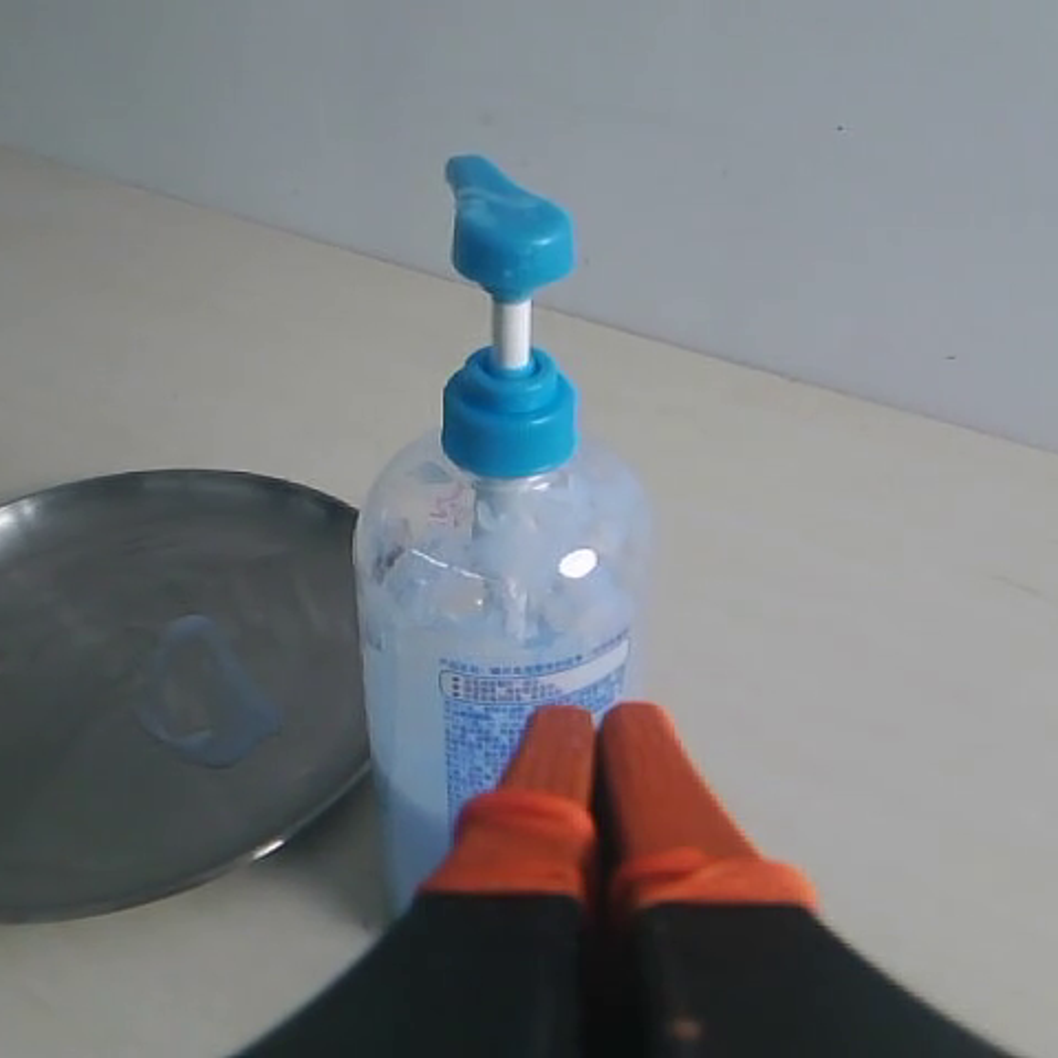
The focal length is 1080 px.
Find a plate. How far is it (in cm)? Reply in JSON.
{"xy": [124, 660], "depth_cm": 48.3}
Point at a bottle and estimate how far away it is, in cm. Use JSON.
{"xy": [505, 527], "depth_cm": 28.2}
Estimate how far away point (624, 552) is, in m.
0.30
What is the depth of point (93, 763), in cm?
44.0
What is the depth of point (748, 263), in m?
0.68
